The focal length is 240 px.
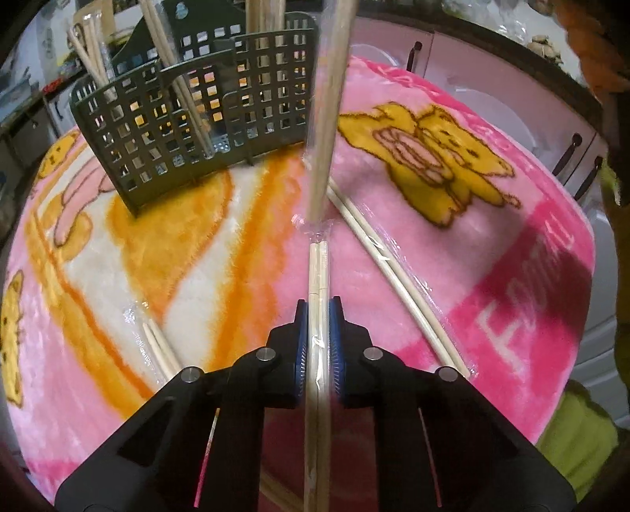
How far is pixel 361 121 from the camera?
236 mm

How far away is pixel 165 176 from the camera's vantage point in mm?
157

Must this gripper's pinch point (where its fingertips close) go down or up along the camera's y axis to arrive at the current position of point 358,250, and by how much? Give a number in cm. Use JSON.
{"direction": "up", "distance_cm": 3.5}

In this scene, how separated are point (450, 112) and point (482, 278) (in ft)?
0.938

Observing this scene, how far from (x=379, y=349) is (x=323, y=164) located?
0.091 metres

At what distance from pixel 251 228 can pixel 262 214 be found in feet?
0.042

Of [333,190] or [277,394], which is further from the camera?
[333,190]

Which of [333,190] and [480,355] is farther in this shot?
[333,190]

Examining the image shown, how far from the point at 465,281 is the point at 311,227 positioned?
0.108 meters

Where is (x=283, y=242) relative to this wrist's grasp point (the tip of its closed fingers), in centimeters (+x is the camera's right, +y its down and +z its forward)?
(-1.9, -4.0, 1.8)

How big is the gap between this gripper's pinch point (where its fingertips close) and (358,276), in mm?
33

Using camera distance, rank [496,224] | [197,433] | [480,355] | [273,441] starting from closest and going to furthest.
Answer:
[197,433]
[273,441]
[480,355]
[496,224]

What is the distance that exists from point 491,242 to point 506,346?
3.30 inches

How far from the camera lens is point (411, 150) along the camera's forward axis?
21.5cm

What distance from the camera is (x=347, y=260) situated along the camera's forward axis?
0.468ft

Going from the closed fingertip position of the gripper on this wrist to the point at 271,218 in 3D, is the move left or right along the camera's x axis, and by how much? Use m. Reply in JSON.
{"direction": "left", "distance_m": 0.029}

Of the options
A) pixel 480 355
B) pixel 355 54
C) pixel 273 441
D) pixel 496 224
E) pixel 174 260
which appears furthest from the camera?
pixel 355 54

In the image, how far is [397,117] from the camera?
0.817 feet

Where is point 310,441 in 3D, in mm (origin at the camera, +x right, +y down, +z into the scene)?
(-2, 79, 78)

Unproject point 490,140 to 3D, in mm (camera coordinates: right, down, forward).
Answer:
(261, -163, 262)

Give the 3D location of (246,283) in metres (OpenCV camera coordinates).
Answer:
(-0.039, 0.019, 0.133)

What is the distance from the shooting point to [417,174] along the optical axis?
0.193m

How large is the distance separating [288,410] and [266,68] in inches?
8.23

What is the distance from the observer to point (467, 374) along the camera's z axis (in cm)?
10.2

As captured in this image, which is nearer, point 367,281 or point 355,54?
point 367,281

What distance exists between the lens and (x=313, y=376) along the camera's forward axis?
9.3 centimetres

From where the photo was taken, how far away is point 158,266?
5.32 inches
